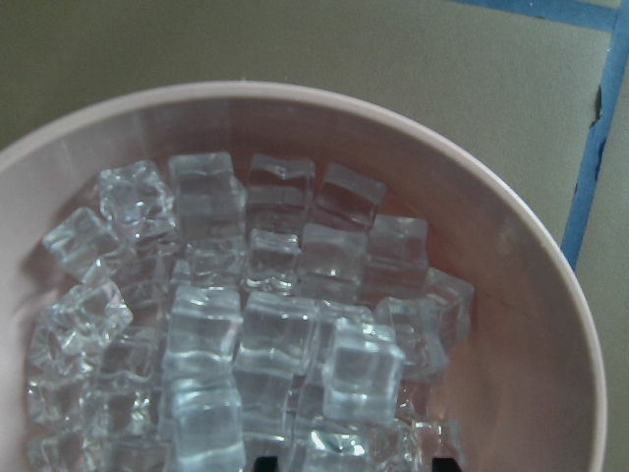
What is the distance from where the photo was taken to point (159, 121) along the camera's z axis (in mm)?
115

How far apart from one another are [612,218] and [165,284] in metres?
0.209

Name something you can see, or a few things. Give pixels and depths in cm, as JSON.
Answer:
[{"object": "ice", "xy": [265, 325], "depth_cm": 15.9}]

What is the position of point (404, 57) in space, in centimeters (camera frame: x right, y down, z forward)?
(3.9, -7.8, 19.9)

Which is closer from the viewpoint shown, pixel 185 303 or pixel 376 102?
pixel 185 303

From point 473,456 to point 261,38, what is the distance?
191 millimetres

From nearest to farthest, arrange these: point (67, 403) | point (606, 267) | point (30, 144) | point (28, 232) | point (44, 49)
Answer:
point (30, 144), point (28, 232), point (67, 403), point (44, 49), point (606, 267)

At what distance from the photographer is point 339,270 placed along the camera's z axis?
0.161 m

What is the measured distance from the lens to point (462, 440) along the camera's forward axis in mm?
181

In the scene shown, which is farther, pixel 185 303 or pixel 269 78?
pixel 269 78

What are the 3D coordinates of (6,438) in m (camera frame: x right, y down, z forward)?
(-0.110, 0.072, 0.160)

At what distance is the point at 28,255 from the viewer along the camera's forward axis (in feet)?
0.486

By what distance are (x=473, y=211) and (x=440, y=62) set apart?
0.098 metres

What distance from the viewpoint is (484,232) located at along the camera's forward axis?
0.451 ft

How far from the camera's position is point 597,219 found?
0.724ft

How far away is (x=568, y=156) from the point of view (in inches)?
8.41

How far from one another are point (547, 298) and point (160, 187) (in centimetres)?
12.4

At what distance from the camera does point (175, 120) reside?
0.386 ft
